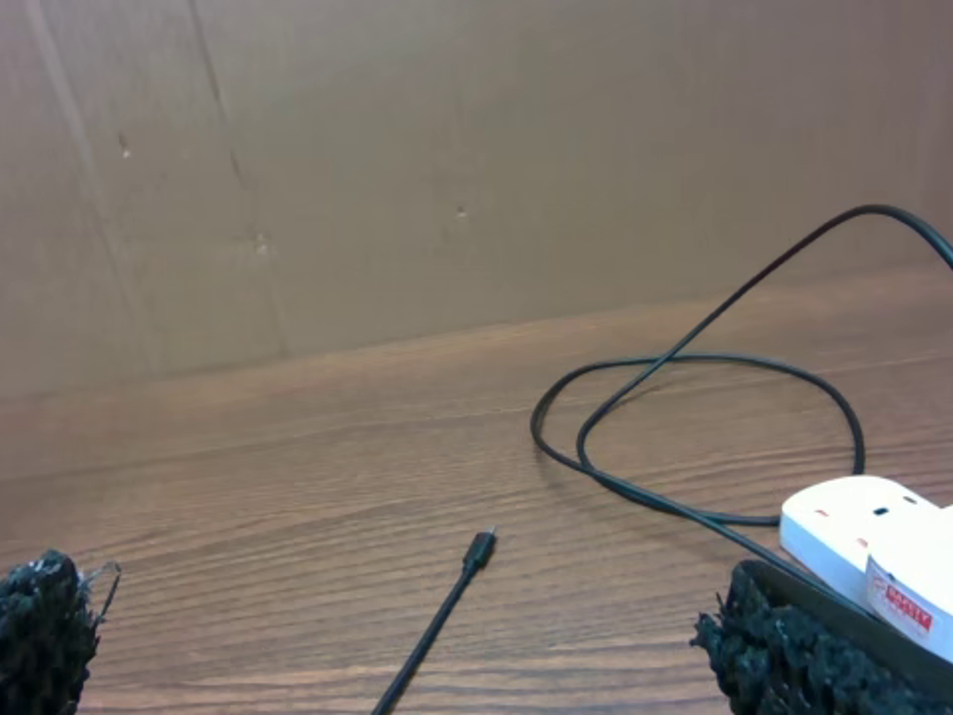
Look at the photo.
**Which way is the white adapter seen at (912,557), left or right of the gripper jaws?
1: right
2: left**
1: right

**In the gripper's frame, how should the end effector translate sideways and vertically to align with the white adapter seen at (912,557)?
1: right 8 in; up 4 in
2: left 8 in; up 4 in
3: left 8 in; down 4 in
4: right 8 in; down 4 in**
4: right 8 in; down 4 in

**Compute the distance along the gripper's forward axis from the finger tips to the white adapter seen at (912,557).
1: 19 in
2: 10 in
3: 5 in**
3: 5 in

